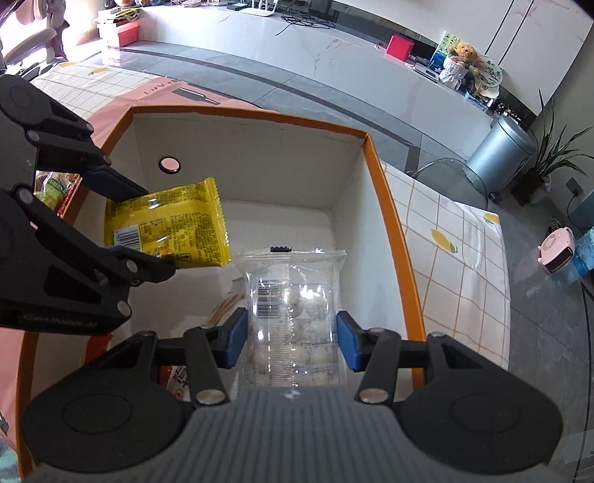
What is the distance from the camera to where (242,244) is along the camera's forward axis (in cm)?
27.1

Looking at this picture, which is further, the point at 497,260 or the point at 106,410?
the point at 497,260

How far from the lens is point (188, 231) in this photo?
16.4 centimetres

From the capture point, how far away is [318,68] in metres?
1.300

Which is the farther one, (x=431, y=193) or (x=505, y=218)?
(x=505, y=218)

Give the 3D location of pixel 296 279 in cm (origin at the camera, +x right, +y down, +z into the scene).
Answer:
(0.1, 1.5, 14.6)

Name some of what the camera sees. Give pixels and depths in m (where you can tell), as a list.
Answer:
- box (394, 238): 0.177 m
- green packet (52, 190)
- checked tablecloth (457, 260): 0.327 m
- yellow packet (171, 227): 0.163 m

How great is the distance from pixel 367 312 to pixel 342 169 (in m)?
0.137

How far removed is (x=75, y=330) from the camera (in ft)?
0.254

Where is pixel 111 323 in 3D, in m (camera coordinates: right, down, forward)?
(-0.074, 0.030, 0.094)

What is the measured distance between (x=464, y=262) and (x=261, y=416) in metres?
0.371

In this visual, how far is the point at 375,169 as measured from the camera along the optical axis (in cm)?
20.7

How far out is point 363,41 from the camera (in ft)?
3.989

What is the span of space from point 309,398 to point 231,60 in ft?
5.794

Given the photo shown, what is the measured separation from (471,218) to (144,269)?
458mm

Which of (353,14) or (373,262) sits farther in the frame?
(353,14)

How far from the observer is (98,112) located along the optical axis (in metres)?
0.339

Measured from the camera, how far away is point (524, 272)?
38.30 inches
